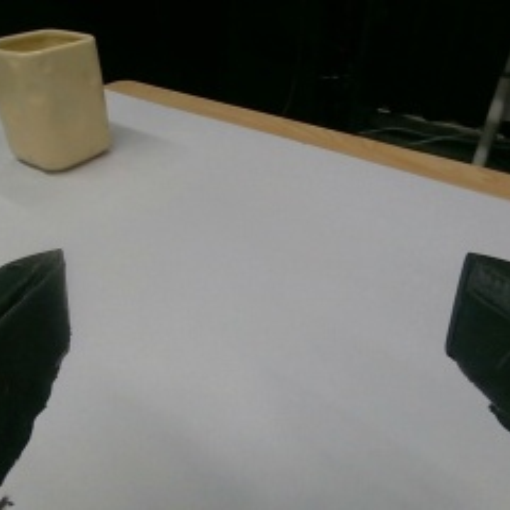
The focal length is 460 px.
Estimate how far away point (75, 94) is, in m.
0.413
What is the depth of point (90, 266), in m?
0.324
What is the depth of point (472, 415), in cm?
22.0
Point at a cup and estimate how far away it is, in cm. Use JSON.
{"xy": [47, 98], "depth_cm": 39.6}
